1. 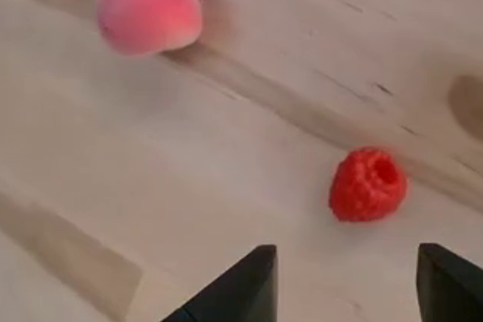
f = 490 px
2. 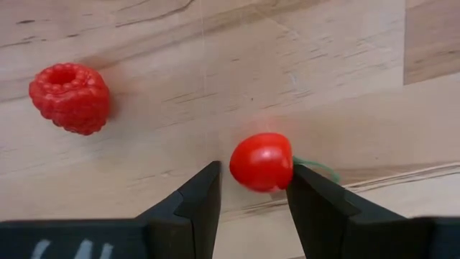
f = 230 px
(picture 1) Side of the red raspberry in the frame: right.
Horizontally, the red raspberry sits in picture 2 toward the left.
